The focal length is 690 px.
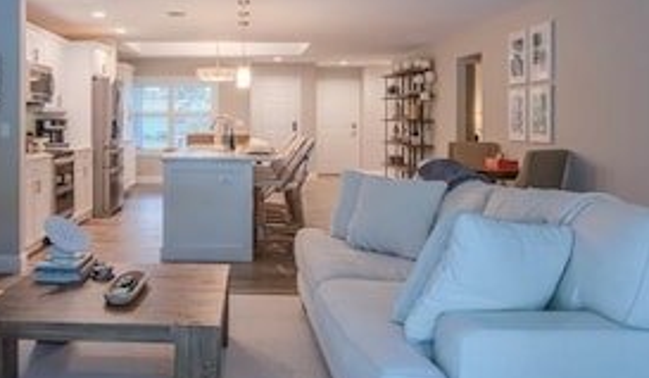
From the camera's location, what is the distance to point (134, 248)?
6437mm

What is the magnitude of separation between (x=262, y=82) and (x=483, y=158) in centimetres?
679

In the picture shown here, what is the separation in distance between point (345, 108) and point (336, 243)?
10.8m

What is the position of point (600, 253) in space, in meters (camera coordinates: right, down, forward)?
(0.83, 0.20, 2.30)

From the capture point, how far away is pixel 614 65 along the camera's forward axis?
556 cm

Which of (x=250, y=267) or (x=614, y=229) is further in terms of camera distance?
(x=250, y=267)

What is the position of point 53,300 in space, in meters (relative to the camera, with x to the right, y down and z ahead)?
(-1.20, 0.49, 2.89)

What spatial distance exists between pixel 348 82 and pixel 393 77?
2.78 m

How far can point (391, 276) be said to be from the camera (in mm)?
3405

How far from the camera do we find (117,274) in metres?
3.36

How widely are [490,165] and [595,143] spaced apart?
1.27 meters

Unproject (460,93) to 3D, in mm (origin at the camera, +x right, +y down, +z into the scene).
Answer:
(1688, -1248, 9321)

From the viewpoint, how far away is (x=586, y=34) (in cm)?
598

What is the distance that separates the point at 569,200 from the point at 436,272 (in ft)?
2.15

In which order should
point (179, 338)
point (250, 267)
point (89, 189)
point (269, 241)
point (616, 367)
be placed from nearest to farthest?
point (616, 367) → point (179, 338) → point (250, 267) → point (269, 241) → point (89, 189)

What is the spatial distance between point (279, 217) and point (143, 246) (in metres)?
2.33

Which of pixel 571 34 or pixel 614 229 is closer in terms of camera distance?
pixel 614 229

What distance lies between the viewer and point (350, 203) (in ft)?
14.4

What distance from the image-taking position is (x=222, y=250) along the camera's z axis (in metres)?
6.01

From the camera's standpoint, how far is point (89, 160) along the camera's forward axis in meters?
8.32

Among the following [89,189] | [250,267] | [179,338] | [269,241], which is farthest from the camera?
[89,189]

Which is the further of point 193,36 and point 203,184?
point 193,36

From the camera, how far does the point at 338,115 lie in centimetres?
1473
